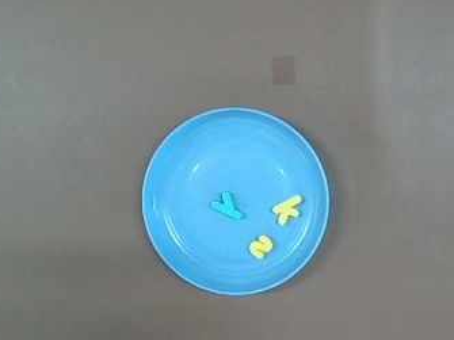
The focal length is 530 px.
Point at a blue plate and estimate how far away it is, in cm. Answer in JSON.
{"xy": [236, 184], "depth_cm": 56.9}
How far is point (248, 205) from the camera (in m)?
0.571
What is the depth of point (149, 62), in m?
0.564
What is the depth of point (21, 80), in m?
0.569
